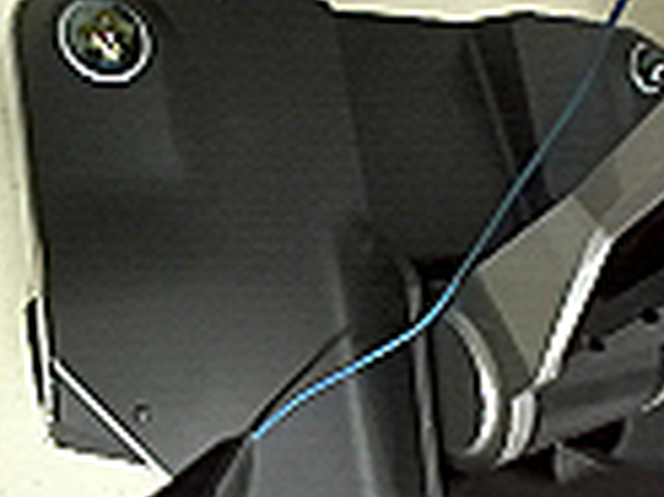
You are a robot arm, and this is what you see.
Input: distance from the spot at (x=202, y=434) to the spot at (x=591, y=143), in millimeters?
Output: 448 millimeters
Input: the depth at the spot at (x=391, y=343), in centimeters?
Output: 31.0 centimeters
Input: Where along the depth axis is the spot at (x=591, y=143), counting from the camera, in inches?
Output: 19.4 inches
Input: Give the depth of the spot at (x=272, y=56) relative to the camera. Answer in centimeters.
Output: 35.7 centimeters
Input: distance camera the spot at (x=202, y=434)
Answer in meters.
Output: 0.302 meters
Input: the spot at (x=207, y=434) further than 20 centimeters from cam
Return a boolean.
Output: true
